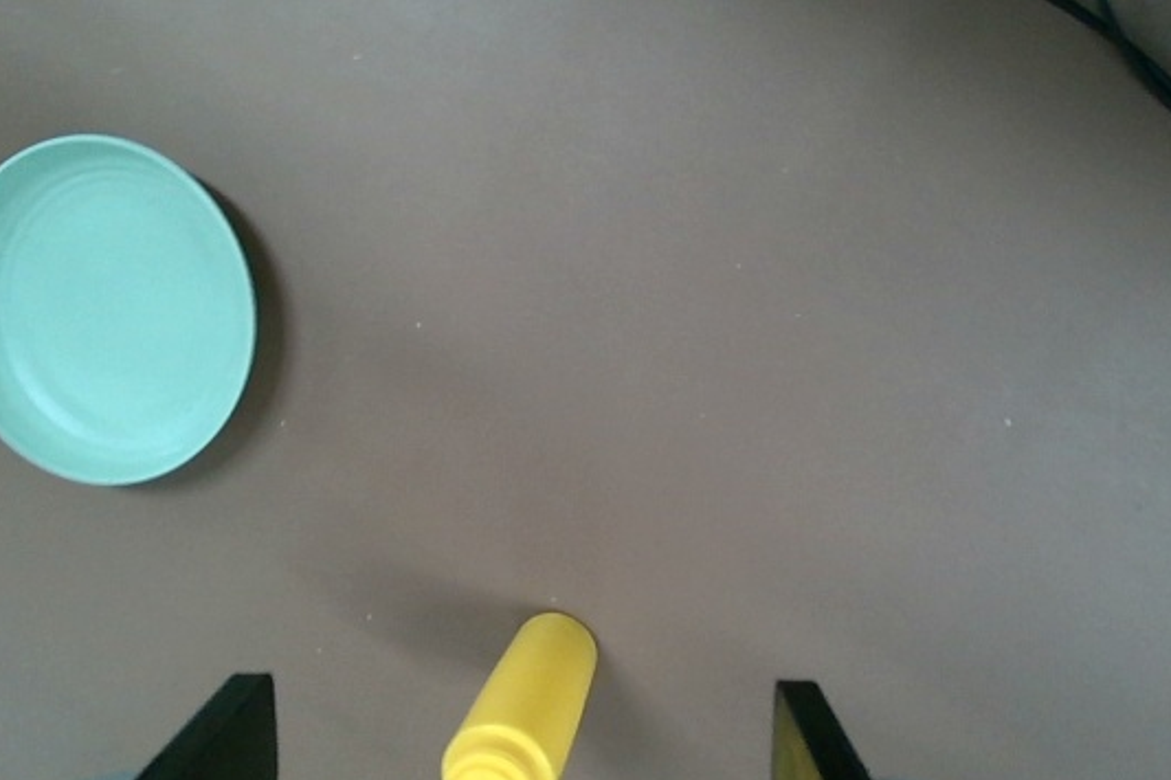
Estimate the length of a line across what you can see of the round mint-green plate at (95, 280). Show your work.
Actual size ≈ 19.8 cm
Edge pixels: (98, 137), (98, 482)
Size in pixels = 482 - 137 = 345 px
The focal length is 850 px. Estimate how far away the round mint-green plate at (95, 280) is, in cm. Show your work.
Depth = focal length × actual size / size in pixels = 850 × 19.8 / 345 = 48.8 cm
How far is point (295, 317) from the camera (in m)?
0.491
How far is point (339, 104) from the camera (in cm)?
47.2
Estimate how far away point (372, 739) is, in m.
0.514
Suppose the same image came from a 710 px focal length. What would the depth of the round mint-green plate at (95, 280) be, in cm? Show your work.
Depth = focal length × actual size / size in pixels = 710 × 19.8 / 345 = 40.7 cm
